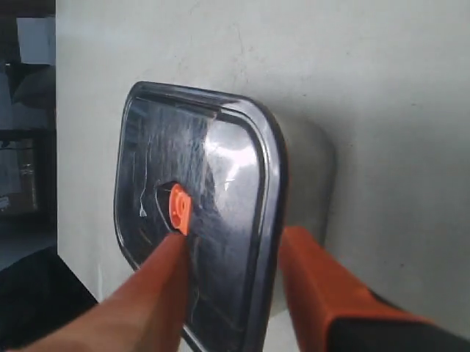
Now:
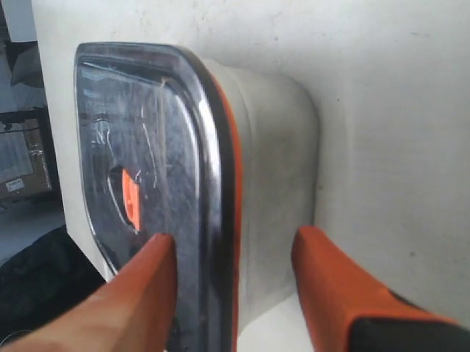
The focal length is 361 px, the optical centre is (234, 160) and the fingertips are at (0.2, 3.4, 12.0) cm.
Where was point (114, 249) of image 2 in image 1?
[148, 253]
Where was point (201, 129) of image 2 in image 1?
[266, 157]
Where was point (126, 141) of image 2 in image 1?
[185, 162]
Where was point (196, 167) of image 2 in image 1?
[256, 186]
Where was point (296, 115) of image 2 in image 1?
[320, 154]
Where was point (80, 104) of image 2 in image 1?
[128, 129]
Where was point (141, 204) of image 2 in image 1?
[192, 213]
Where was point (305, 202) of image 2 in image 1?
[319, 223]
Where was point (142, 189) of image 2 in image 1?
[197, 200]
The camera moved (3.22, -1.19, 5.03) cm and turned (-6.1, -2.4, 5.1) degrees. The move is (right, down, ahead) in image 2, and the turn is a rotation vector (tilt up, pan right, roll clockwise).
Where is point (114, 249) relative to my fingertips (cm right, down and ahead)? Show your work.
Match in image 1: (148, 253)
Lens distortion: small
Without the rotation = (148, 253) rotated by (6.1, 2.4, -5.1) degrees = (172, 219)
Disparity in x = 172 − 114 = 58 px
Pixels from centre = 172 − 234 = -62 px
Depth = (focal length × move right − pixels from centre × move ahead) / disparity = (361 × 3.22 − (-62) × 5.03) / 58 = (1162.42 − (-311.86)) / 58 = 1474.28 / 58 = 25.4 cm
Right of the camera = (x − centre x) × depth / focal length = (114 − 234) × 25.4 / 361 = -8.4 cm
Down from the camera = (y − centre y) × depth / focal length = (249 − 160) × 25.4 / 361 = 6.3 cm
Offset = (right, down, depth) − fingertips = (-8.4, 6.3, 25.4) − (0.2, 3.4, 12.0) = (-8.6, 2.9, 13.4) cm
If I closed now, would that point be between the fingertips? no
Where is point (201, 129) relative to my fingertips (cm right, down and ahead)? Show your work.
Match in image 1: (266, 157)
Lens distortion: small
Without the rotation = (266, 157) rotated by (6.1, 2.4, -5.1) degrees = (279, 115)
Disparity in x = 279 − 201 = 78 px
Pixels from centre = 279 − 234 = 45 px
Depth = (focal length × move right − pixels from centre × move ahead) / disparity = (361 × 3.22 − 45 × 5.03) / 78 = (1162.42 − 226.35) / 78 = 936.07 / 78 = 12.0 cm
Right of the camera = (x − centre x) × depth / focal length = (201 − 234) × 12.0 / 361 = -1.1 cm
Down from the camera = (y − centre y) × depth / focal length = (129 − 160) × 12.0 / 361 = -1.0 cm
Offset = (right, down, depth) − fingertips = (-1.1, -1.0, 12.0) − (0.2, 3.4, 12.0) = (-1.3, -4.4, 0.0) cm
If I closed now, would that point be between the fingertips? no
